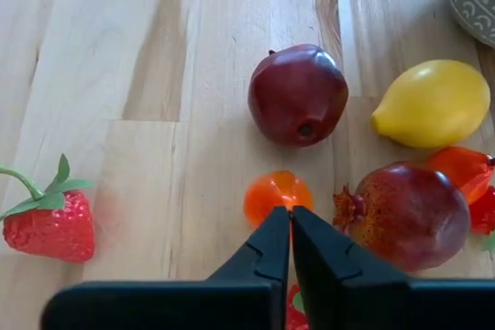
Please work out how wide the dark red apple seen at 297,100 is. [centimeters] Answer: Approximately 4.4 centimetres.
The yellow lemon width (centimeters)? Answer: Looks like 4.2 centimetres.
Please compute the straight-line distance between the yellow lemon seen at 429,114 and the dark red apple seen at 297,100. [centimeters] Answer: They're about 6.0 centimetres apart.
